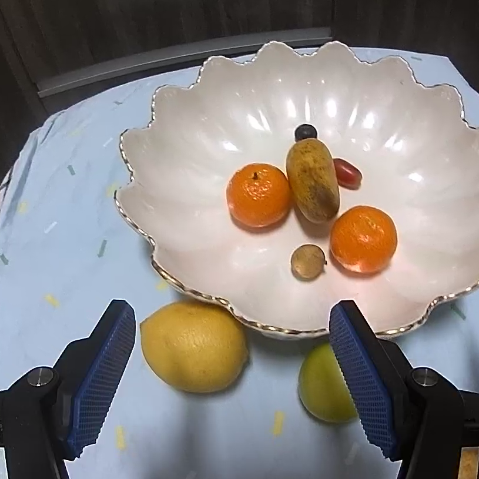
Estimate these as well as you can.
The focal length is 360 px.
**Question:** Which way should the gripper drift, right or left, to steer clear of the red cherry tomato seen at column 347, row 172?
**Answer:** left

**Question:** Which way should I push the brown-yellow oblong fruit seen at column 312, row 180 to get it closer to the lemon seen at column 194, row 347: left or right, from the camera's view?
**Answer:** left

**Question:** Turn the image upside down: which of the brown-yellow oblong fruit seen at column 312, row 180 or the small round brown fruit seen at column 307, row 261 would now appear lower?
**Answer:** the brown-yellow oblong fruit

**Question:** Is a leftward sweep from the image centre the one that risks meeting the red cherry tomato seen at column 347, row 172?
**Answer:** no

